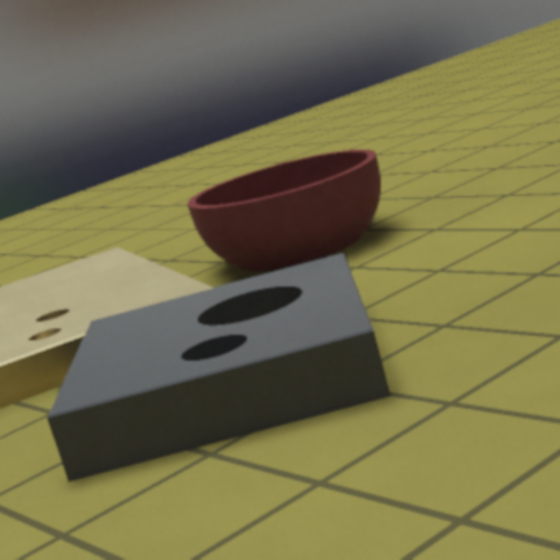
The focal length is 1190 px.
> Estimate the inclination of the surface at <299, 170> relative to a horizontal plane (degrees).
87°
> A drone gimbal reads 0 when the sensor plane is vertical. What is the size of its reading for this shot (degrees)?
14°
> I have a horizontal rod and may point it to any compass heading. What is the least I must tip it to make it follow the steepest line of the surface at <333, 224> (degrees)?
66°
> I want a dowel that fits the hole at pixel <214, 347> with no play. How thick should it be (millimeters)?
18 millimetres
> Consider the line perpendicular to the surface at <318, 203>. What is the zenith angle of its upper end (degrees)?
85°
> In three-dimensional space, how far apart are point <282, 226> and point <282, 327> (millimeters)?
129 millimetres
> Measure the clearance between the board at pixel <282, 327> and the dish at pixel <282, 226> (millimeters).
63 millimetres
